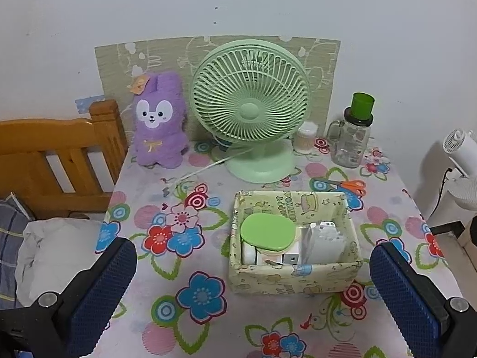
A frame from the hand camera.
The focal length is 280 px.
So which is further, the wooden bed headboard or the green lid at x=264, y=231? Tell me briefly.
The wooden bed headboard lies farther out.
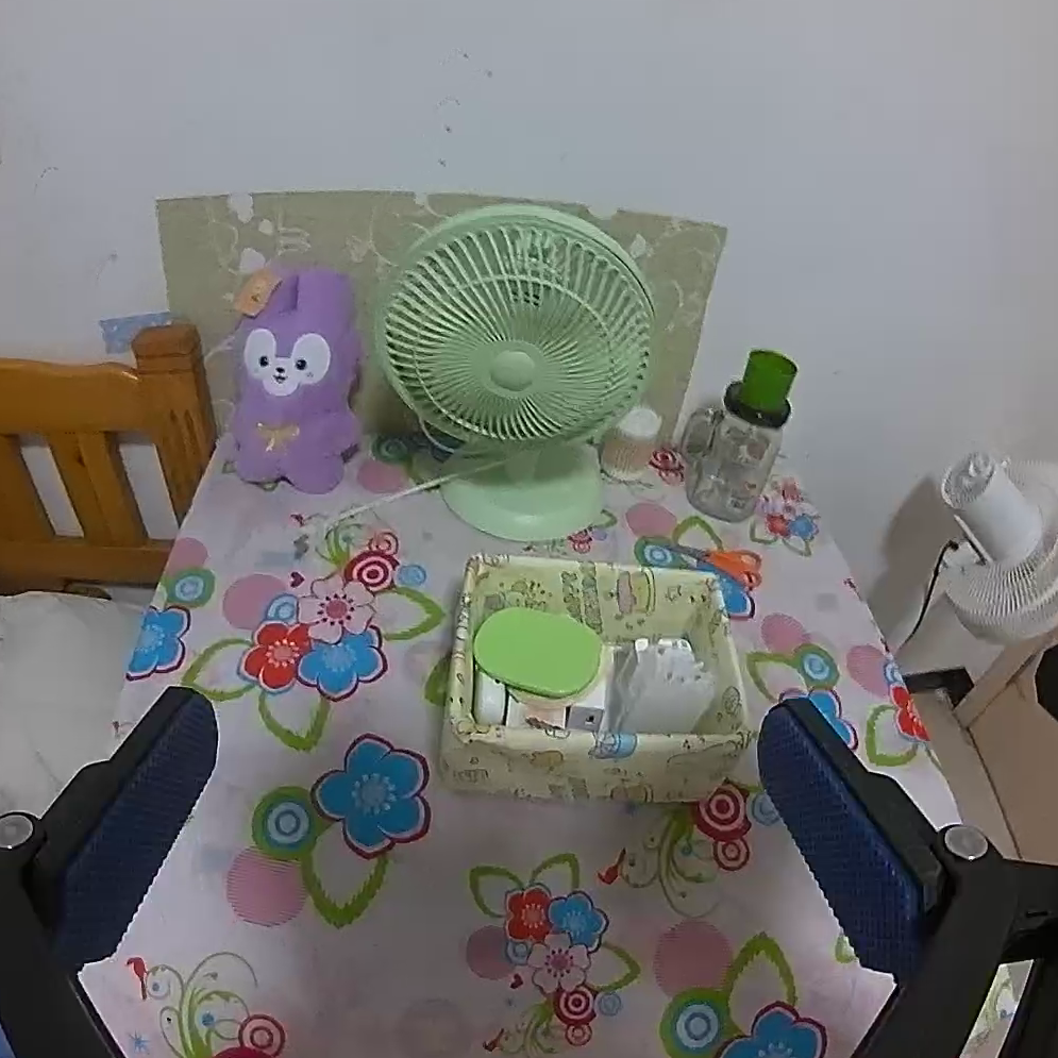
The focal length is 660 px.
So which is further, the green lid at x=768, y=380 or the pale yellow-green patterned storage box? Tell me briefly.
The green lid lies farther out.
